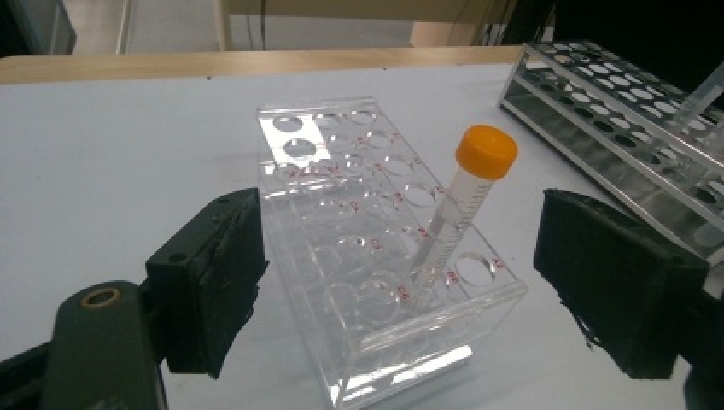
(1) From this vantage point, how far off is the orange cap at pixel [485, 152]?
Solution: From the lens, the orange cap at pixel [485, 152] is about 0.132 m away.
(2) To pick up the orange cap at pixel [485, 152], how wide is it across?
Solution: Side to side, the width of the orange cap at pixel [485, 152] is about 0.020 m.
